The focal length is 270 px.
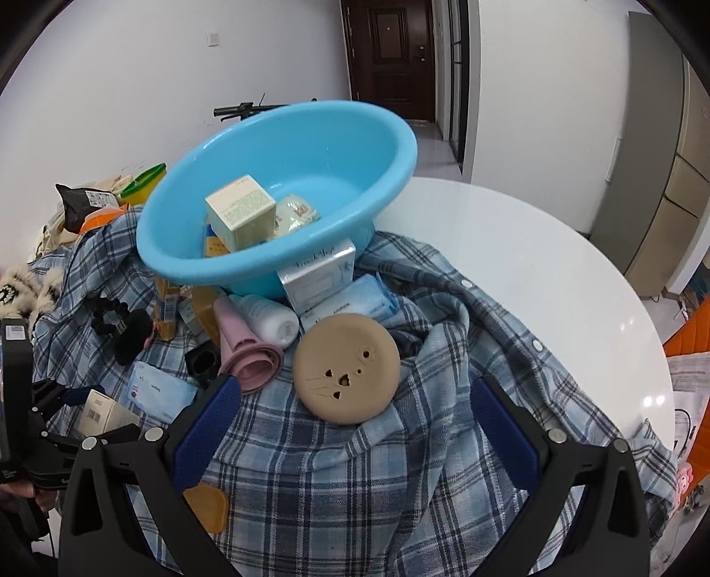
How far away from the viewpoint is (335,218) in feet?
0.56

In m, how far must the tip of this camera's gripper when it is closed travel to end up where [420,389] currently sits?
0.07

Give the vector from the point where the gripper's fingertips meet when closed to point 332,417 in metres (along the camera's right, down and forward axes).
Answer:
(-0.015, 0.048, 0.050)

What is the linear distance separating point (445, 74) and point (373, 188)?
332.6 centimetres

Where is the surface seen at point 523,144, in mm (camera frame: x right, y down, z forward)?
(950, -847, 1120)

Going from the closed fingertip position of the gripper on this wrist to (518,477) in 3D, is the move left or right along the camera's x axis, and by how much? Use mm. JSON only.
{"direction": "right", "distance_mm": 50}

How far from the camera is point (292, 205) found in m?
0.33

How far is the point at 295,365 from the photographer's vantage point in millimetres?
199

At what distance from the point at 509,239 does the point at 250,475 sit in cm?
40.2

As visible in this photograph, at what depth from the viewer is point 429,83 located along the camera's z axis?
286.1 cm

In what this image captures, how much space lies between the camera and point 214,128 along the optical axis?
3.336ft

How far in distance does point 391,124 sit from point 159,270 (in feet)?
0.85

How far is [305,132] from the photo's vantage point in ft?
1.10

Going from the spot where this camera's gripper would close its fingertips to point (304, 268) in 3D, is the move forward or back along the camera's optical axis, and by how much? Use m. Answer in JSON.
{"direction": "forward", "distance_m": 0.049}

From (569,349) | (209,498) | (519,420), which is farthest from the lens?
(569,349)

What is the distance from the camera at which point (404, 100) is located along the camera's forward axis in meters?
3.17

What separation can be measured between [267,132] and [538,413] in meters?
0.46

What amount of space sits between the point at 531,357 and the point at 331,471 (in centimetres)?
17.2

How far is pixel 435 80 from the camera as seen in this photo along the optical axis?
280.5 cm

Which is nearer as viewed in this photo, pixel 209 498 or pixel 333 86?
pixel 209 498

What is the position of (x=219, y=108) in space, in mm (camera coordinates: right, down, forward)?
(-503, -714, 756)

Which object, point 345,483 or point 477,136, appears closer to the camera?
point 345,483

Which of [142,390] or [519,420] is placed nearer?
[519,420]

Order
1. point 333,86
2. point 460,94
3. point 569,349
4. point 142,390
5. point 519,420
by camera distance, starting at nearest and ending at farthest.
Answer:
point 519,420
point 142,390
point 569,349
point 460,94
point 333,86

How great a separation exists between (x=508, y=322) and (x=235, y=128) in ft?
1.35

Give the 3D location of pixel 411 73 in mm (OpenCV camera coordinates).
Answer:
(821, -3145, 2796)

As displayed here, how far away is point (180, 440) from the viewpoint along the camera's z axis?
6.0 centimetres
